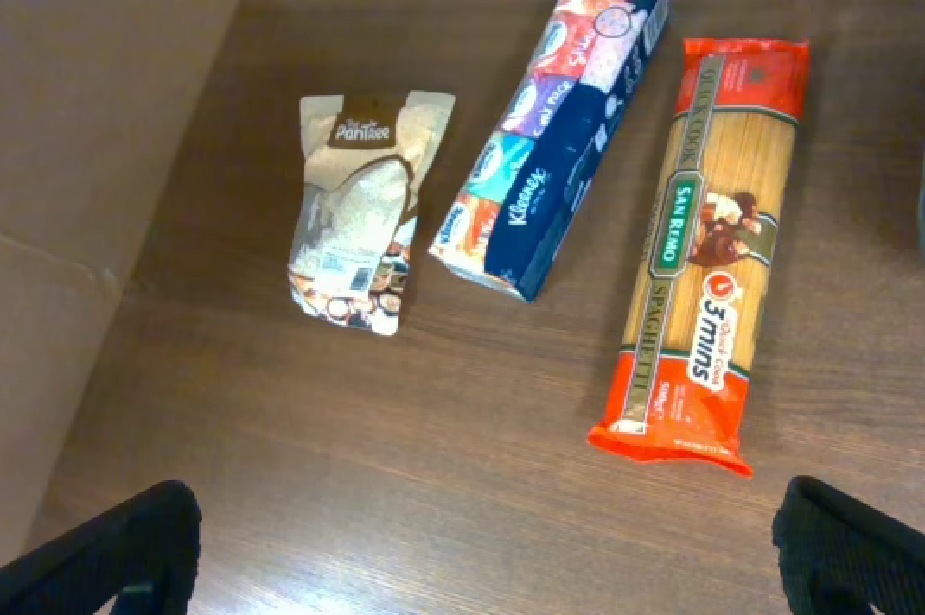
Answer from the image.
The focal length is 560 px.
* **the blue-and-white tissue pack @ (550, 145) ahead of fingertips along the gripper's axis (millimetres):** 336
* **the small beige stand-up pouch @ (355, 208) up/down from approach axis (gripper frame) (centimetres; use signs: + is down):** 5.8
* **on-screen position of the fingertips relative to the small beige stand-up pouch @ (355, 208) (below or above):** below
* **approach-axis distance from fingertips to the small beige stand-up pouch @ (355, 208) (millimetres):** 395
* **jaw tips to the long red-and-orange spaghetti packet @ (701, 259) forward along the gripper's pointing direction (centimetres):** 26.7
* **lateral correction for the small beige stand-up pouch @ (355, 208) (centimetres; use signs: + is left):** 13.0
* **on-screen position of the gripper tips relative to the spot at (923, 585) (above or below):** above
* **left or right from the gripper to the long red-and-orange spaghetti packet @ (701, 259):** right
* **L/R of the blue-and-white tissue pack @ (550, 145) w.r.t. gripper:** right
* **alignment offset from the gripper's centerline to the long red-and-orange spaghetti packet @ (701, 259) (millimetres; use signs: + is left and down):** -124, 56
